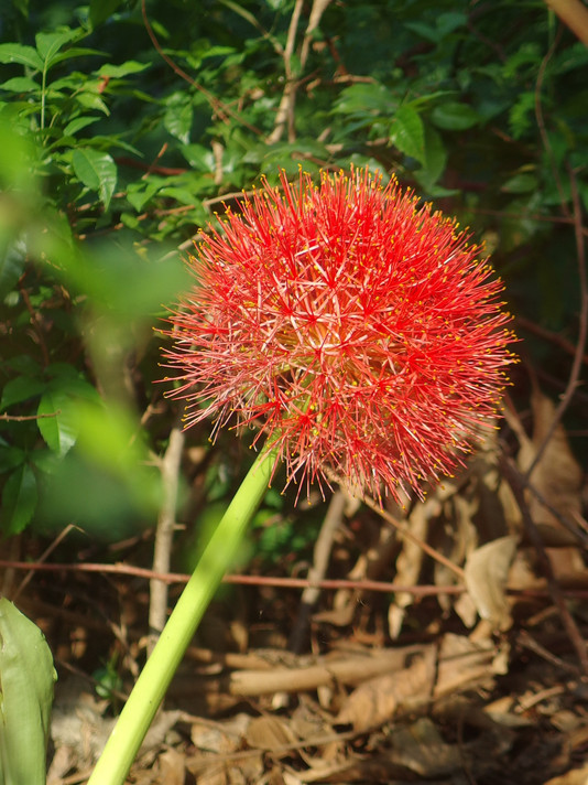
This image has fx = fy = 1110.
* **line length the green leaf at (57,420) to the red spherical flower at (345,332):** 18.2 cm.
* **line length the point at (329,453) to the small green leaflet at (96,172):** 20.5 cm.
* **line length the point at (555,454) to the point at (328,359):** 37.8 cm.
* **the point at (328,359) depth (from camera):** 54.7 cm.
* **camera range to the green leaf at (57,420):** 62.2 cm.
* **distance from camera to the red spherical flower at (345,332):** 54.3 cm.
